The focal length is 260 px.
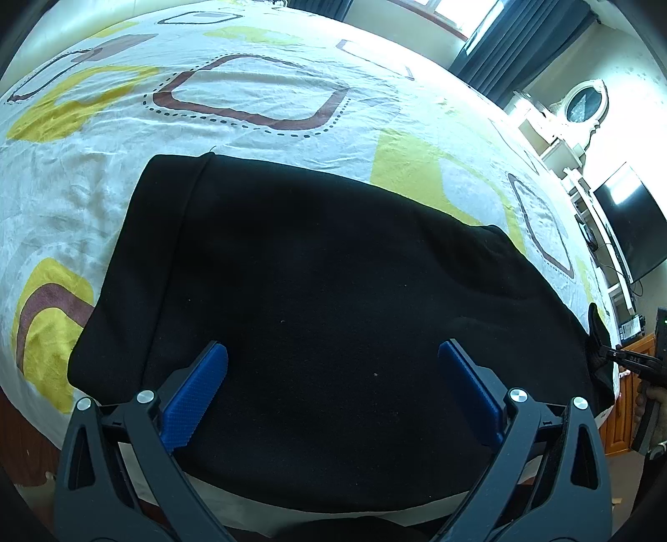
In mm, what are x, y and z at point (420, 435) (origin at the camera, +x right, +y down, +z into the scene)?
(45, 86, 108)

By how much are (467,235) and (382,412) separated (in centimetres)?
15.5

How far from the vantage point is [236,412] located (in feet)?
0.301

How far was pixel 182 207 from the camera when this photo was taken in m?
0.115

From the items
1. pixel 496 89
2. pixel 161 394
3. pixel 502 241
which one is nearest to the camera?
pixel 161 394

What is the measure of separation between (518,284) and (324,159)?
222 mm

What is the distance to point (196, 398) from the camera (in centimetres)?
7.3

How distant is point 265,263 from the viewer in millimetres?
123

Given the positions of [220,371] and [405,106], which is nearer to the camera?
[220,371]

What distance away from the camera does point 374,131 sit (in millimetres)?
266

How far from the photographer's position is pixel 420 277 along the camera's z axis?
0.158 metres

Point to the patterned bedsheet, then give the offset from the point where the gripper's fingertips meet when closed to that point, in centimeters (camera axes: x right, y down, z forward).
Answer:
(249,96), offset (-9.2, -22.6, 9.7)

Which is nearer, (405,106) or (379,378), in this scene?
(379,378)

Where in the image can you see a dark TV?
(629, 225)

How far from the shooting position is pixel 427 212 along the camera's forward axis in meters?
0.182

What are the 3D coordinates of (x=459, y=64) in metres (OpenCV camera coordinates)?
(1.384, -2.244, 1.885)

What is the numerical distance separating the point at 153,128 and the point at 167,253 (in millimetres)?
152

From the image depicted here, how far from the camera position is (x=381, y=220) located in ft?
0.519

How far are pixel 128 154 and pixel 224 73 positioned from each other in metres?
0.196
